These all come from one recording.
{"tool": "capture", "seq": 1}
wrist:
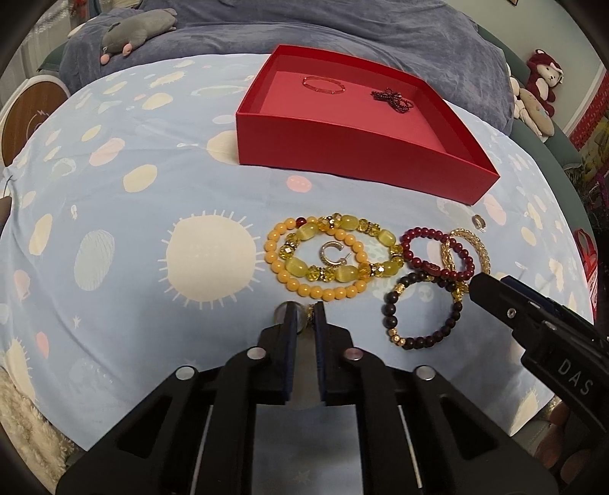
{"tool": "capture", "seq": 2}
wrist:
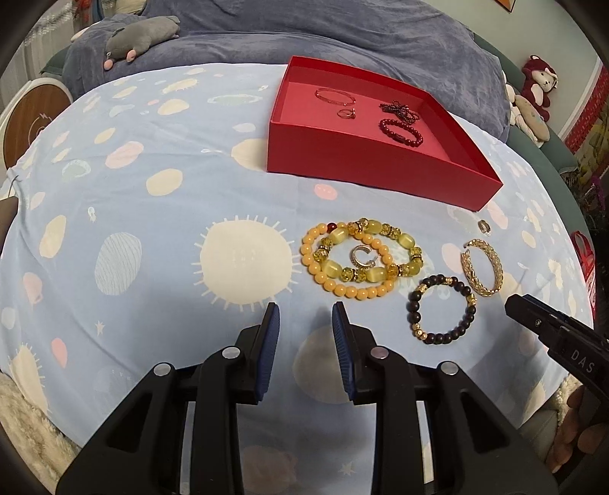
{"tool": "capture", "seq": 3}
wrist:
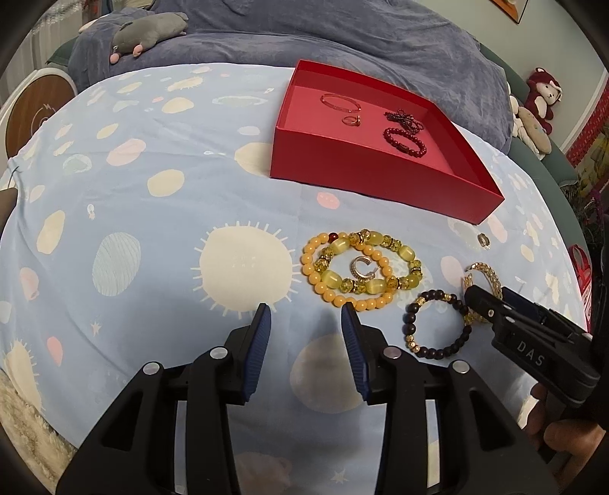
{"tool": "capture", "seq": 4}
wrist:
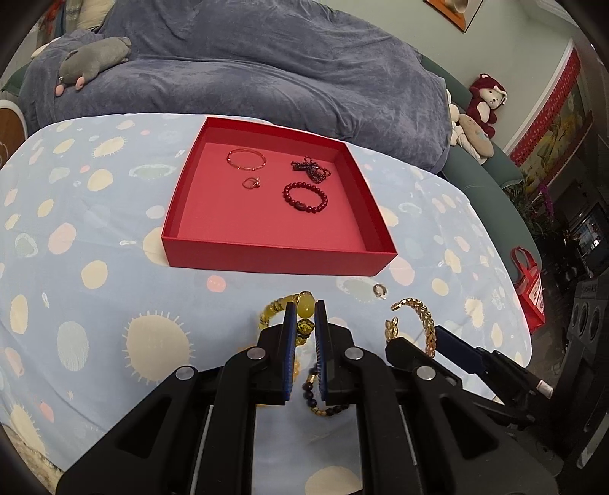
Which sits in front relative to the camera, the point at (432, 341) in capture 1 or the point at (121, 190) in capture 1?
Pretty sure it's the point at (432, 341) in capture 1.
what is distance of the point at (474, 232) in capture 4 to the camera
About 490 millimetres from the camera.
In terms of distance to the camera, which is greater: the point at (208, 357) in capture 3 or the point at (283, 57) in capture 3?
The point at (283, 57) in capture 3 is the more distant one.
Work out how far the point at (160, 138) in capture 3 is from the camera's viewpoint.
194 millimetres from the camera.
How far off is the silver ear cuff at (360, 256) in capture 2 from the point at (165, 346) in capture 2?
Estimated: 140 millimetres.
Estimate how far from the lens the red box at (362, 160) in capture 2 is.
That's 175 millimetres.
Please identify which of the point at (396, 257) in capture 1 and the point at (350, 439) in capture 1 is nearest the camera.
The point at (350, 439) in capture 1 is closer to the camera.
